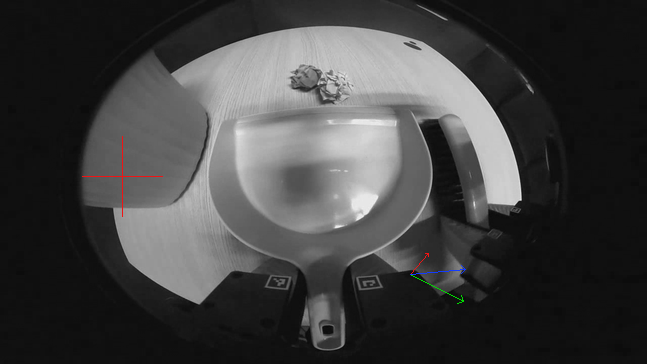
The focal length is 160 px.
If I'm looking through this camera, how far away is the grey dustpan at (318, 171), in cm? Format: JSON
{"result_cm": 16.8}

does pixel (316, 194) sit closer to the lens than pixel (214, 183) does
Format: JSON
{"result": false}

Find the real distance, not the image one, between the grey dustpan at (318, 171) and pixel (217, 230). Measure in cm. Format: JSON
{"result_cm": 16.1}

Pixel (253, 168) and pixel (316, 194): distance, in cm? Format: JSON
{"result_cm": 7.7}

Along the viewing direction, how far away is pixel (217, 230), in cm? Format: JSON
{"result_cm": 17.2}

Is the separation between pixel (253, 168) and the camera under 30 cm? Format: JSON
{"result": true}

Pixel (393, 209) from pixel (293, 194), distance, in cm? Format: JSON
{"result_cm": 10.3}

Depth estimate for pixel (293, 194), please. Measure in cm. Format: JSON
{"result_cm": 16.5}

